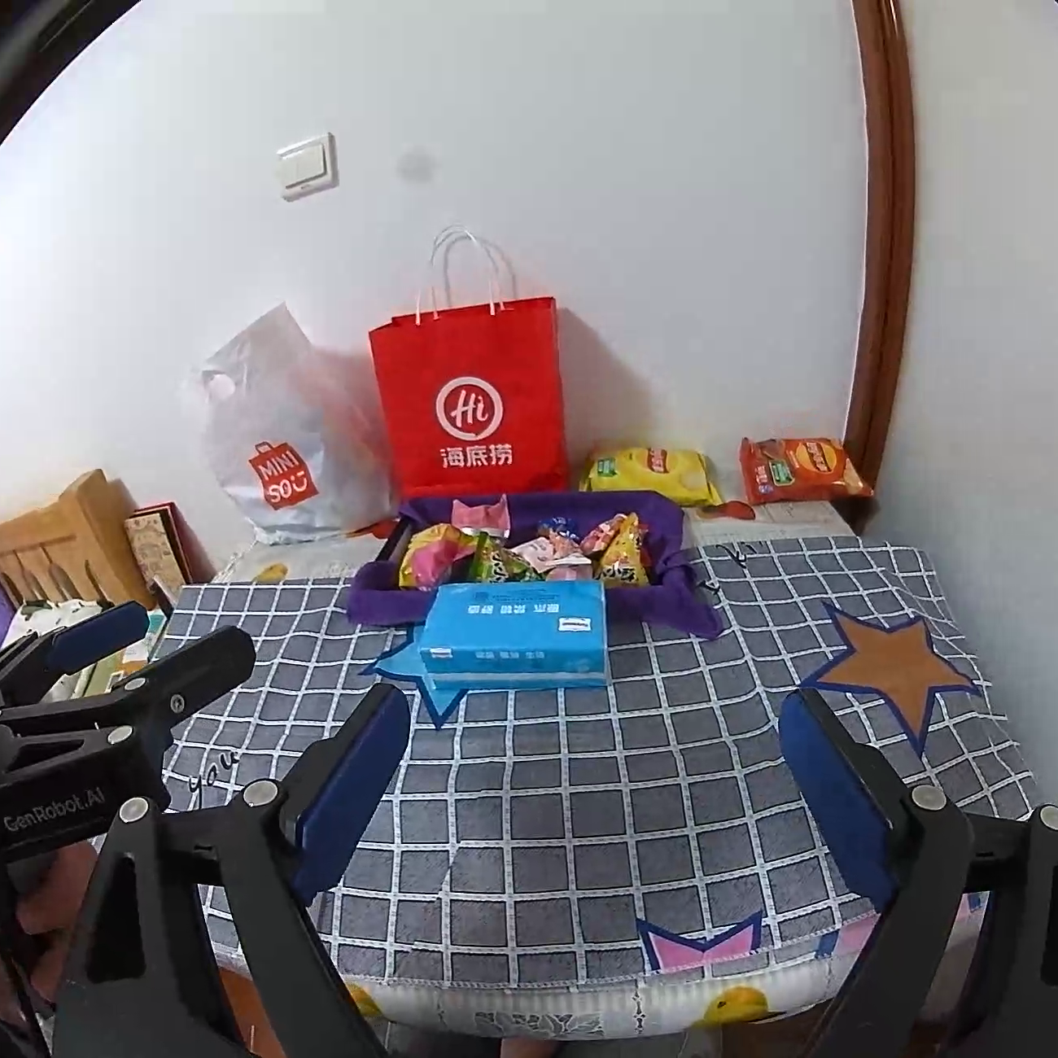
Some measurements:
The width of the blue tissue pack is 93 mm.
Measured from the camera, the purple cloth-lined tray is 474 mm away.
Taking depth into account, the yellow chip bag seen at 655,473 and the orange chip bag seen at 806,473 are 223 mm apart.
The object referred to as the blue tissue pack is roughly 157 mm long.
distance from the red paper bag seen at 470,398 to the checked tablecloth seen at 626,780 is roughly 464 mm
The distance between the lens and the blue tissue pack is 399 mm.
